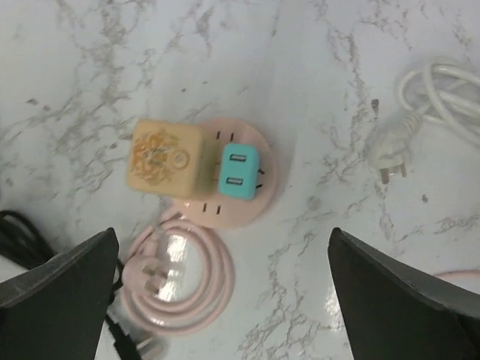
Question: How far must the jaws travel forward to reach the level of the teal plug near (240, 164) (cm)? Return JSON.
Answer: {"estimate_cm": 11.8}

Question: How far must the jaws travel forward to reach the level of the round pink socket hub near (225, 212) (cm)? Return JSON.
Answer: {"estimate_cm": 11.9}

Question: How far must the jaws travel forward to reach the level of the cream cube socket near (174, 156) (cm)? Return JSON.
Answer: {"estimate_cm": 11.9}

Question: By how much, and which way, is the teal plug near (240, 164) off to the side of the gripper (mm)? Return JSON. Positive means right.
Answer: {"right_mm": 13}

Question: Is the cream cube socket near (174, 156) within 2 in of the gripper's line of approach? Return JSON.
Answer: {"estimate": false}

